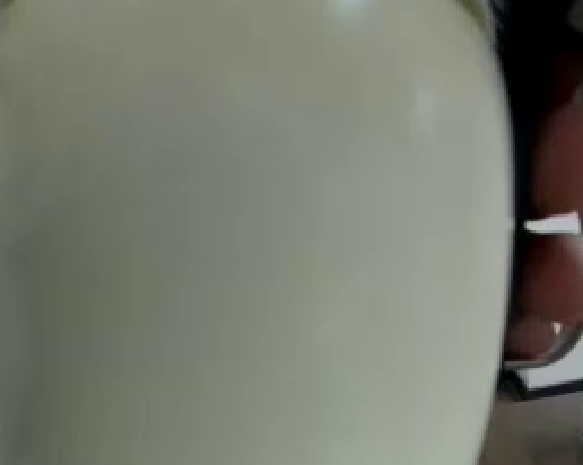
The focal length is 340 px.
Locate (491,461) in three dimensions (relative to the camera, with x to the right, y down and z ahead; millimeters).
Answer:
(288, 288, 375)

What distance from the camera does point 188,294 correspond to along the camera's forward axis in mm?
45

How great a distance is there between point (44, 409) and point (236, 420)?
0.035 m

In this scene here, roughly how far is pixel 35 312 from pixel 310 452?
0.167ft

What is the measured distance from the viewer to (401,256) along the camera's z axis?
55 mm

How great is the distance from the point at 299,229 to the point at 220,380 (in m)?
0.025

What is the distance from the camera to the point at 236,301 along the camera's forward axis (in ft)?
0.153

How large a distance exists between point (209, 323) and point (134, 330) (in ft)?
0.036

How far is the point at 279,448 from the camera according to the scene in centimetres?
4.4

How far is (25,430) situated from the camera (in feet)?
0.141

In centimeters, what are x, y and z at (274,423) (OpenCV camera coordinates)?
(-0.2, 2.8, 4.5)

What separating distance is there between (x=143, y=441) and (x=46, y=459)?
2.2 centimetres

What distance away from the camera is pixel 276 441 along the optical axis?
0.045 m

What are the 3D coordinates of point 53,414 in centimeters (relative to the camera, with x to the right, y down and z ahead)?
(-4.0, 2.9, 4.3)

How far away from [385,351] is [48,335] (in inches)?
2.16

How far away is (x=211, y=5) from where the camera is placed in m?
0.053

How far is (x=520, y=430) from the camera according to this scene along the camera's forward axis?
41.6 centimetres

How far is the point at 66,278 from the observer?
0.045 meters
